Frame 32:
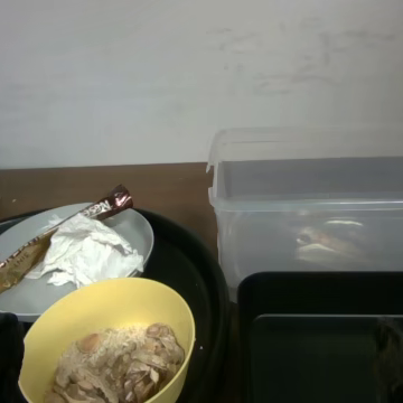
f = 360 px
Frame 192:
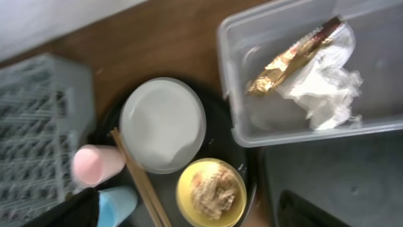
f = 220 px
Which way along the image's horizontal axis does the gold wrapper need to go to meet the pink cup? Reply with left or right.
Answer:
Left.
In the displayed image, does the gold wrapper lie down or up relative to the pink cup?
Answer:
Up.
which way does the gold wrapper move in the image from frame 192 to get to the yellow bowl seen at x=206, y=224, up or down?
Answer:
Down.
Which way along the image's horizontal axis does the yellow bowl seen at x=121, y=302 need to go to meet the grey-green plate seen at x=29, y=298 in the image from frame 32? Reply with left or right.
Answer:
Left.
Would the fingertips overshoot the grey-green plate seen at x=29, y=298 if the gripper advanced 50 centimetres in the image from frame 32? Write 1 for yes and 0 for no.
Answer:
1
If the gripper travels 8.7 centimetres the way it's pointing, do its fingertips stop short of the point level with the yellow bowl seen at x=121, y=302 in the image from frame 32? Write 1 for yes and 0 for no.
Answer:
1
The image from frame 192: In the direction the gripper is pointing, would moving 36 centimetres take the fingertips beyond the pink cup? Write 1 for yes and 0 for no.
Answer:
1
